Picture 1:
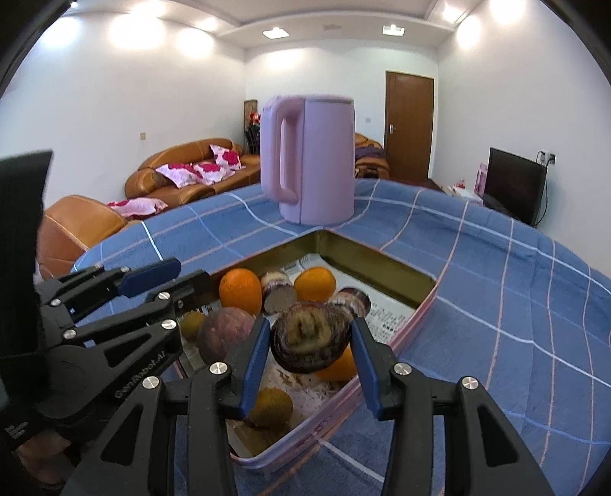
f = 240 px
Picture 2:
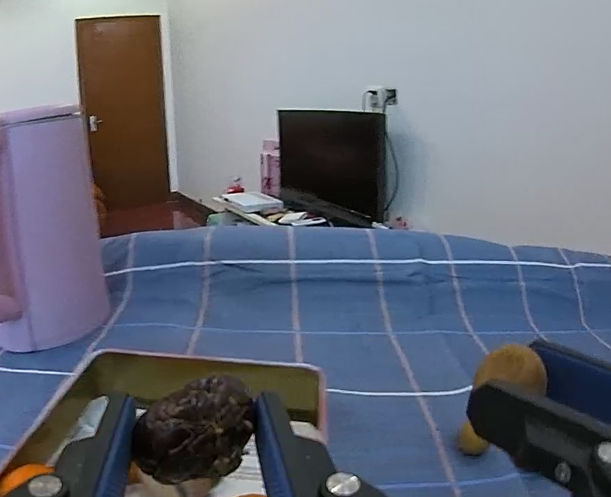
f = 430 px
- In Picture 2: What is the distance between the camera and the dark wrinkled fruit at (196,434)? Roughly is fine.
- 0.1 m.
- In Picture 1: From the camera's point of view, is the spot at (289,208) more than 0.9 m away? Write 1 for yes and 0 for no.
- 0
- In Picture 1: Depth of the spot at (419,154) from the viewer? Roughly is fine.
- 3.6 m.
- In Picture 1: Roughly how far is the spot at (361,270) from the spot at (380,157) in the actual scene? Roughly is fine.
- 3.4 m.
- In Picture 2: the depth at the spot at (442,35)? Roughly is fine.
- 1.4 m.
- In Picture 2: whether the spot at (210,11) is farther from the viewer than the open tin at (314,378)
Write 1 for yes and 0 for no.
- 1
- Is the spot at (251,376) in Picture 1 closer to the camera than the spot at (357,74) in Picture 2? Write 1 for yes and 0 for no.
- 1
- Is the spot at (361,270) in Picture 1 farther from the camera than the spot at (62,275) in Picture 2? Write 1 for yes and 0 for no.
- 0
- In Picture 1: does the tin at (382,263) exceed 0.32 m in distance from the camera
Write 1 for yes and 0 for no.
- 0
